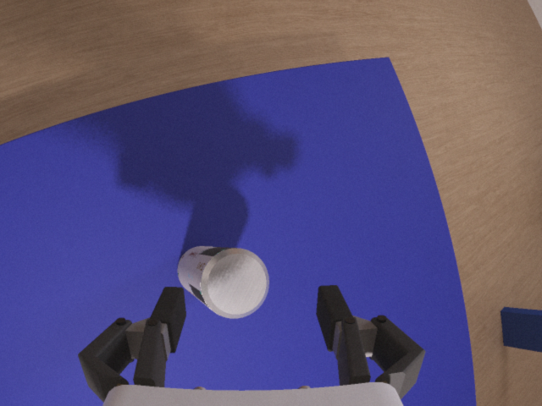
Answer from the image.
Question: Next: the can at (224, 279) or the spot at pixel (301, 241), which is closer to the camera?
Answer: That would be the can at (224, 279).

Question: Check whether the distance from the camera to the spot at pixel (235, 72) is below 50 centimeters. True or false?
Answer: false

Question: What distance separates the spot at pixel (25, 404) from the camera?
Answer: 26.7 centimeters, roughly.

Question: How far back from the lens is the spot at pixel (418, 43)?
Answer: 167.5 centimeters.

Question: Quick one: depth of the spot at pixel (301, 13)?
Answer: Looks like 137.2 centimeters.

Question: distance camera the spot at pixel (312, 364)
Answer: The camera is 40.8 centimeters from the spot at pixel (312, 364).

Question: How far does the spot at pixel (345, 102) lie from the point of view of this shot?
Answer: That's 47.2 centimeters.

